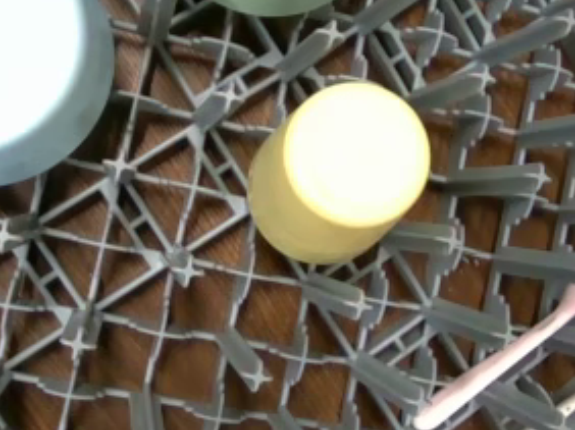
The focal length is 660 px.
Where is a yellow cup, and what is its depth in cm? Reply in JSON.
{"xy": [339, 168], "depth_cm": 25.2}
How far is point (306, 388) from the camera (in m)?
0.372
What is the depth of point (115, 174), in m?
0.339
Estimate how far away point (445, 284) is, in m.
0.391
